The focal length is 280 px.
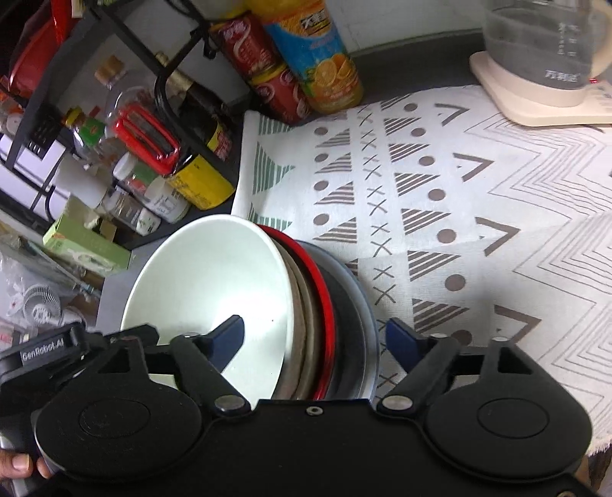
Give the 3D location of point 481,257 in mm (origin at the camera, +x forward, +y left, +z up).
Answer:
(212, -142, -5)

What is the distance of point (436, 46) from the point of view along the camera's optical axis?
1.000 feet

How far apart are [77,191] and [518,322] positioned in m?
0.584

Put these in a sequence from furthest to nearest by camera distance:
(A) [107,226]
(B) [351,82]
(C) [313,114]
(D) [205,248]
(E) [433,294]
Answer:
1. (A) [107,226]
2. (C) [313,114]
3. (B) [351,82]
4. (E) [433,294]
5. (D) [205,248]

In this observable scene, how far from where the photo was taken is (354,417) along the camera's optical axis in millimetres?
53

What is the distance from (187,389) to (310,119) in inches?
15.55

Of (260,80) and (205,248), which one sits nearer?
(205,248)

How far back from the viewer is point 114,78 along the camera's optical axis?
0.664 feet

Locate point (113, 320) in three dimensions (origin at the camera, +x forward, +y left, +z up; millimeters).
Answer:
(410, 362, -123)

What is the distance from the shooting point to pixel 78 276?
1011mm

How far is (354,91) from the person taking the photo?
0.336m

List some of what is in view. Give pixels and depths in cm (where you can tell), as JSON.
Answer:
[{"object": "glass kettle", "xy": [547, 46]}, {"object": "patterned cloth", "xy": [459, 214], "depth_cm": 23.6}]

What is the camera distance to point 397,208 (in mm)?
266

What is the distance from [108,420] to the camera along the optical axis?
41 mm

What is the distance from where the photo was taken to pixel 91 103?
33.9 centimetres

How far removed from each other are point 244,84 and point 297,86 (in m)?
0.092

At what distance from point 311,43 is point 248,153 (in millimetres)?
153

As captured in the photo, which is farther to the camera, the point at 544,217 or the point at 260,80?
the point at 260,80
